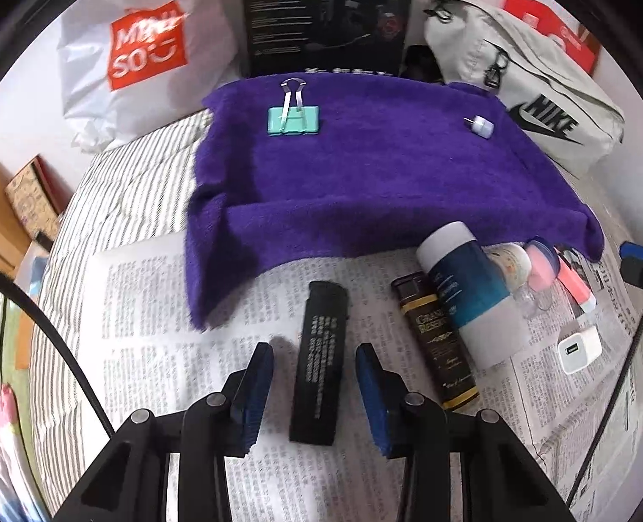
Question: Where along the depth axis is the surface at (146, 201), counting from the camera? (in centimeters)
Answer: Its depth is about 17.8 centimeters.

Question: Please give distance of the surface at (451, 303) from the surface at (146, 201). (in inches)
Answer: Looks like 9.1 inches.

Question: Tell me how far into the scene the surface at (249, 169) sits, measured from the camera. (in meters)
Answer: 0.182 meters, roughly.

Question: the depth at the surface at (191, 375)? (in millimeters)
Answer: 113 millimeters, roughly.

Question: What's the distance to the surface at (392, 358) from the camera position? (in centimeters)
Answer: Its depth is about 12.3 centimeters.

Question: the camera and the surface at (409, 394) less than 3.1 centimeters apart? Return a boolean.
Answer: False

